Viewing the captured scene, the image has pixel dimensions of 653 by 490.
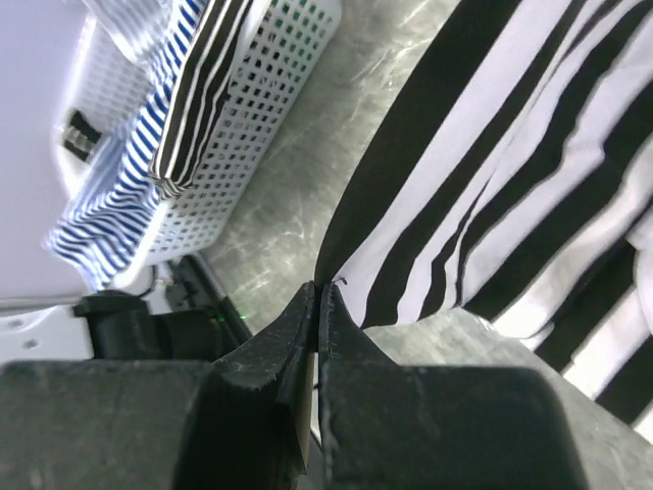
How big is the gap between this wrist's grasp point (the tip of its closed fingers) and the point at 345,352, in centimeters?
6.6

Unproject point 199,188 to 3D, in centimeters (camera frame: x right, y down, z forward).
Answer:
(-11.7, -4.7, 34.6)

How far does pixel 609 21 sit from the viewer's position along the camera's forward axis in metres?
0.212

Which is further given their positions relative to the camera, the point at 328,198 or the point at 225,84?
the point at 328,198

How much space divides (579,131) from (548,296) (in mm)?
96

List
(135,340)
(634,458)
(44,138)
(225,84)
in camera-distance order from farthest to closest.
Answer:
(44,138) → (135,340) → (225,84) → (634,458)

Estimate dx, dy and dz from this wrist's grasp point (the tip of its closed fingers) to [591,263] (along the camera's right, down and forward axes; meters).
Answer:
(0.148, -0.007, 0.072)

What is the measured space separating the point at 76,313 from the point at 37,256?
1.202 feet

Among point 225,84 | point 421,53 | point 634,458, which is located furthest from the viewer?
point 421,53

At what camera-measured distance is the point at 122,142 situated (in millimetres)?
439

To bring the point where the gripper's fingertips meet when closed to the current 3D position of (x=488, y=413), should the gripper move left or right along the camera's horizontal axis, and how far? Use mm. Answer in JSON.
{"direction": "right", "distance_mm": 17}

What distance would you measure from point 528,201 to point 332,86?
0.196m

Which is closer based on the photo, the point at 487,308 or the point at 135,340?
the point at 487,308

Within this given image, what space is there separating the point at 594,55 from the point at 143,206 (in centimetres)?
34.9

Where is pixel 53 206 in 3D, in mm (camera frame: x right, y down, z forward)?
(-392, -51, 554)

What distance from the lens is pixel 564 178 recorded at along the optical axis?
0.231 meters

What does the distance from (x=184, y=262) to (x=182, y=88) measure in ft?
0.865

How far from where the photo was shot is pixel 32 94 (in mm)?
447

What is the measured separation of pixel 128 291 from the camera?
1.222ft

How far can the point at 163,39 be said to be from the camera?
43.0 cm

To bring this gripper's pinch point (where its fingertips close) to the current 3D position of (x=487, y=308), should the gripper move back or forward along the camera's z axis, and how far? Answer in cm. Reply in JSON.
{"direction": "forward", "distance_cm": 10.5}

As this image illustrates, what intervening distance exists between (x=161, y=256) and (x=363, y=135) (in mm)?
217

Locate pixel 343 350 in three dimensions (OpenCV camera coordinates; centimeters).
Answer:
(0.2, 2.3, 8.5)

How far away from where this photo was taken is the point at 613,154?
0.216 metres

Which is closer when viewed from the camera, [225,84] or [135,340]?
[225,84]

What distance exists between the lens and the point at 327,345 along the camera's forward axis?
88 mm

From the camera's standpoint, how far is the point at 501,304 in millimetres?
249
